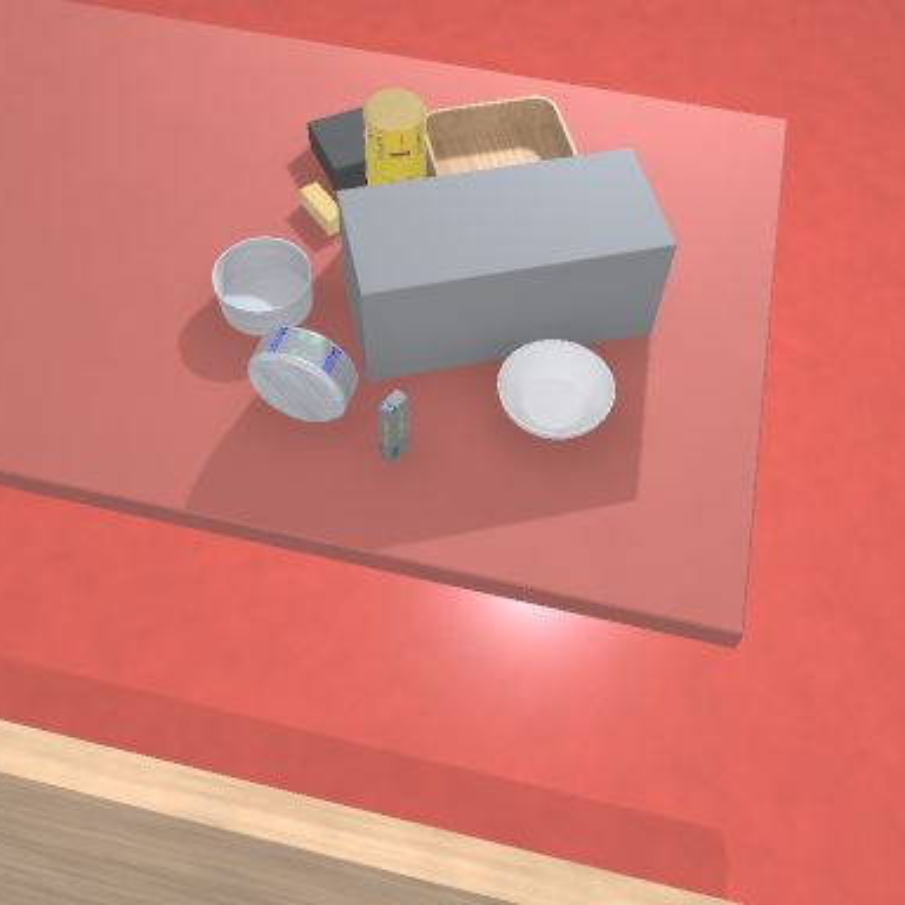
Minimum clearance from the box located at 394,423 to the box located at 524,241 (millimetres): 61 millimeters
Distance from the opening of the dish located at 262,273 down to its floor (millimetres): 32 millimeters
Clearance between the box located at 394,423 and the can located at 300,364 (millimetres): 35 millimeters
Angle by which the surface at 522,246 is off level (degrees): 0 degrees
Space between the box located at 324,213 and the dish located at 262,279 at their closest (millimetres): 52 millimeters
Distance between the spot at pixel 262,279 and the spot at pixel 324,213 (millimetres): 87 millimeters
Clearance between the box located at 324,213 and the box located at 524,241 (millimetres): 59 millimeters
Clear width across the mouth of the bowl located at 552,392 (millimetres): 94 millimeters
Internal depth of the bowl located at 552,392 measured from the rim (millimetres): 25 millimeters
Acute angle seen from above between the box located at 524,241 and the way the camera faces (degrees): 75 degrees
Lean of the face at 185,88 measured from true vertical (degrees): 90 degrees
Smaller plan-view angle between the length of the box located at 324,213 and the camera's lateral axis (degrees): 54 degrees
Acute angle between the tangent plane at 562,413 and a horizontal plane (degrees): 1 degree
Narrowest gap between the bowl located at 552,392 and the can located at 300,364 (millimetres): 114 millimeters
